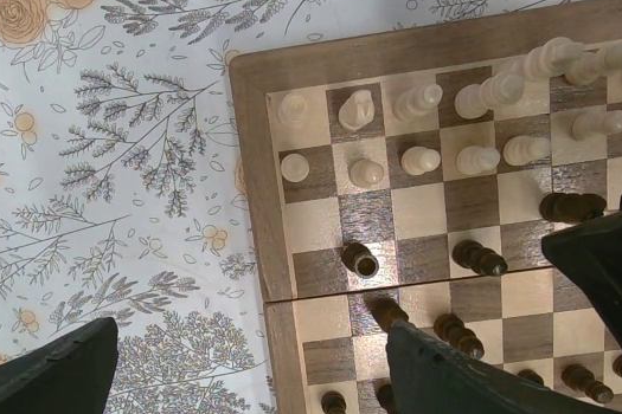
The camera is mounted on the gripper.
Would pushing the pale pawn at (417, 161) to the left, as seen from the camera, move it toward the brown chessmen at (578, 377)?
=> no
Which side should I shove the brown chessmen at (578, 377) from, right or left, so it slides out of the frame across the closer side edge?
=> left
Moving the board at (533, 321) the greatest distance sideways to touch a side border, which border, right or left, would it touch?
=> left
